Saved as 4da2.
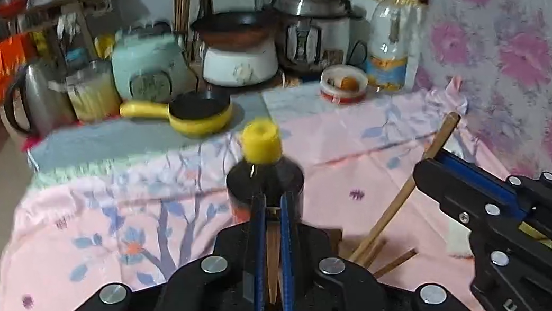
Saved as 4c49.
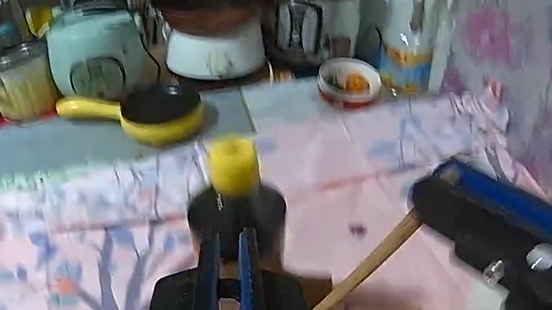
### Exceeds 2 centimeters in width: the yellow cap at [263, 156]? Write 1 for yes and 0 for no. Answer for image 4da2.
1

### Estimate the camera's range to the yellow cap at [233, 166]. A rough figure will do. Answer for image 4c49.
28 centimeters.

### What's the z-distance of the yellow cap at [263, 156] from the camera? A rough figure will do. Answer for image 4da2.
28 centimeters.

